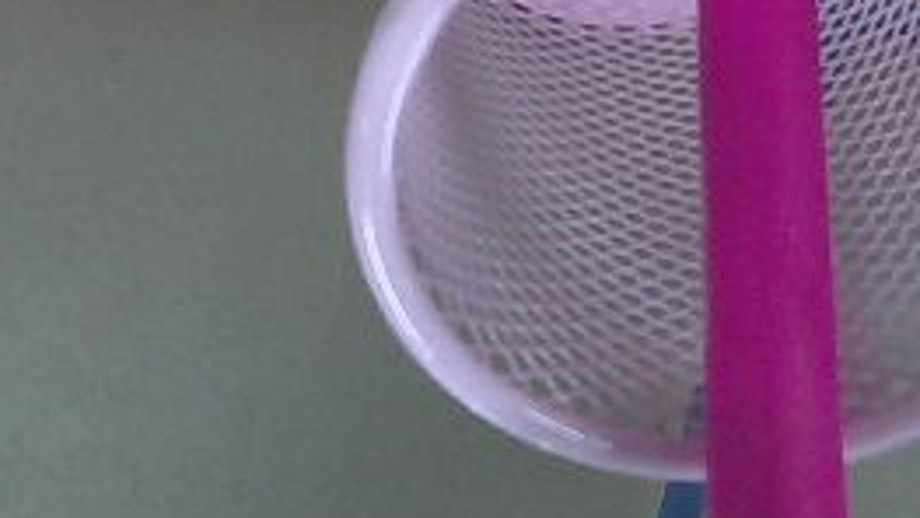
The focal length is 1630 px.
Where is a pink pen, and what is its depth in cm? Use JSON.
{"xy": [767, 236], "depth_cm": 18.1}
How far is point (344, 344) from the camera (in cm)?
30.1
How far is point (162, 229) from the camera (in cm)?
28.0
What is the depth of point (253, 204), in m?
0.280
